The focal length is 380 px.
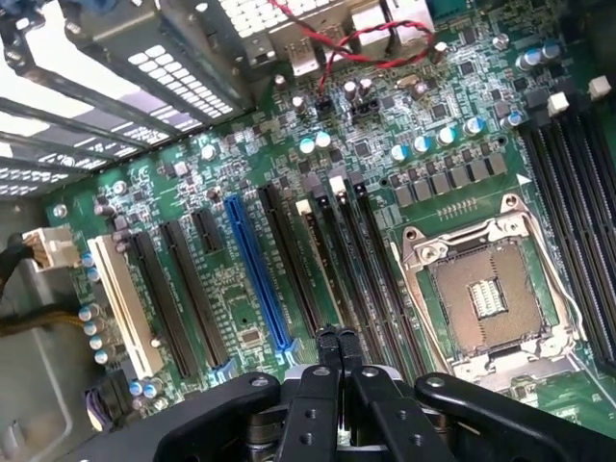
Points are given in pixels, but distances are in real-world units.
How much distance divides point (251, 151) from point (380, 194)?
77mm

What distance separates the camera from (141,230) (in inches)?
8.94

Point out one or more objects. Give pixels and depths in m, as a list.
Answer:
- motherboard (241,318): 0.225 m

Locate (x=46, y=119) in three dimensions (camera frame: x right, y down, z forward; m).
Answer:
(-0.102, -0.045, 0.147)

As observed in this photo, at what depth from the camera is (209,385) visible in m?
0.230

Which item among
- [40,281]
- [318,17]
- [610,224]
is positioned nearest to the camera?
[318,17]

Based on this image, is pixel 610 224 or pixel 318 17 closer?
pixel 318 17

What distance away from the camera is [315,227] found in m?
0.210

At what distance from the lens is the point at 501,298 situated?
209mm

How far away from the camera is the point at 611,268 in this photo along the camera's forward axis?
19.9cm

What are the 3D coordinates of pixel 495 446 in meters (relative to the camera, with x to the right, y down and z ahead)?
(0.044, 0.049, 0.087)

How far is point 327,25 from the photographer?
0.187 metres

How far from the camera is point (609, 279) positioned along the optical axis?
20.3 cm

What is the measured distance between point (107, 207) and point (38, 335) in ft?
0.262

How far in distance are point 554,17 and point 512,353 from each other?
0.181 metres

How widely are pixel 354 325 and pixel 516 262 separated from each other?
0.095 metres

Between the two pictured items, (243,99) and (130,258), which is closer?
(243,99)

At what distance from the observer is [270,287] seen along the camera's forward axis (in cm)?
21.6
